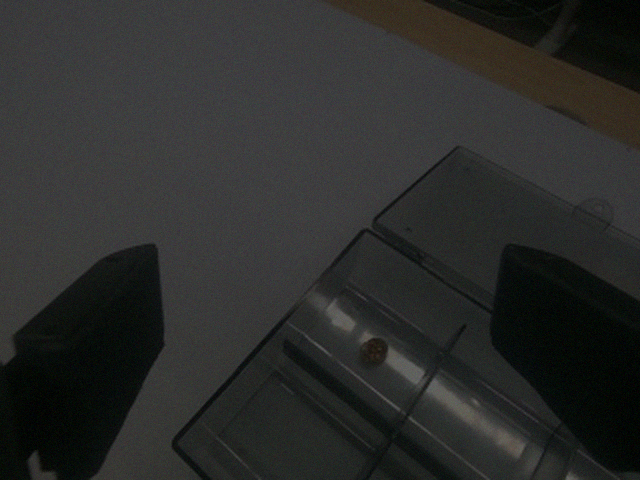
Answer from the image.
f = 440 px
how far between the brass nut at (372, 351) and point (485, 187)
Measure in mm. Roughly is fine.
136 mm

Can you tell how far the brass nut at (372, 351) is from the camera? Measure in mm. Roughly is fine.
213 mm

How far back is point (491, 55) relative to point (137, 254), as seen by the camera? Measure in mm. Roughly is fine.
296 mm

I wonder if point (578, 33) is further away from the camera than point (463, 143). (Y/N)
Y

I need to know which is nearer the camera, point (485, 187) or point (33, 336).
point (33, 336)

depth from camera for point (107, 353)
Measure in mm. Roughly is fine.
68 mm

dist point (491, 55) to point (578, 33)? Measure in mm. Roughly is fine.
1230 mm

